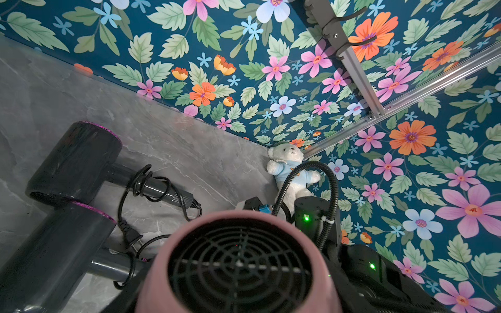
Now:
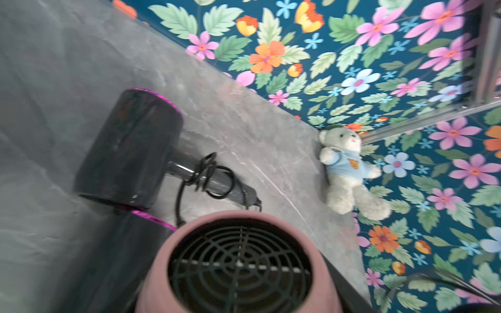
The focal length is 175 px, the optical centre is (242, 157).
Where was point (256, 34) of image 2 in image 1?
[189, 78]
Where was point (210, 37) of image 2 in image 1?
[154, 83]
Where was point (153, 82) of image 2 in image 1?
[103, 118]
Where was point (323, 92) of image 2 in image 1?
[259, 116]
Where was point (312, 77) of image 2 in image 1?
[244, 105]
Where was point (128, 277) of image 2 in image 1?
[63, 246]
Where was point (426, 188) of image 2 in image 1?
[359, 186]
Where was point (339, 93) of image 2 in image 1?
[271, 116]
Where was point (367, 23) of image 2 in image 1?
[267, 66]
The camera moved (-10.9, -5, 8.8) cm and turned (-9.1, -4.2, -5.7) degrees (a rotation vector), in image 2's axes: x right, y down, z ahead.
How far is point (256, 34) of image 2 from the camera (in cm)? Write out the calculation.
In image 1: (189, 78)
Lens distortion: small, but non-square pixels can throw off triangulation
Estimated depth ≈ 32.9 cm
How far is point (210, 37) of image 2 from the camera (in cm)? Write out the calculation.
In image 1: (154, 83)
Lens distortion: small, but non-square pixels can throw off triangulation
Estimated depth ≈ 32.8 cm
